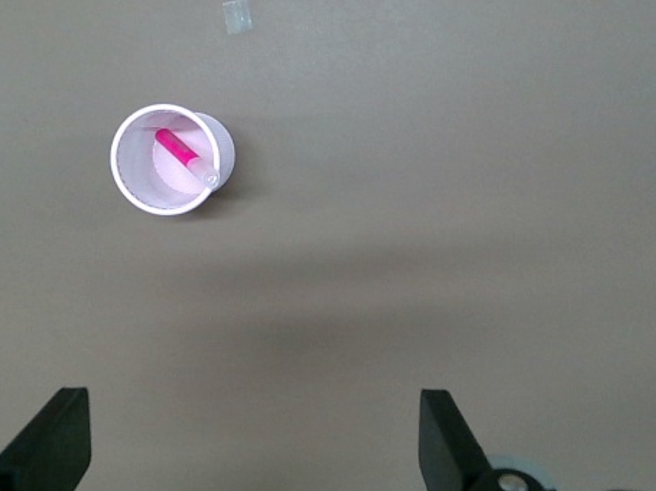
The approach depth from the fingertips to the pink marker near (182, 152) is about 33 cm.
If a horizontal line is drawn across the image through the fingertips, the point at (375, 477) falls below it.
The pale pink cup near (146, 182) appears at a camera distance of 51 cm.
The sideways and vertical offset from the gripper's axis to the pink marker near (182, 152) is 8 cm left and 7 cm up.
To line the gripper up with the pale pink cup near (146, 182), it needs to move 12 cm left.
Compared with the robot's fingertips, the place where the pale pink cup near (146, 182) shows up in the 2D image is higher.
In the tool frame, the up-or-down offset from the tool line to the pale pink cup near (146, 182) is 4 cm up.
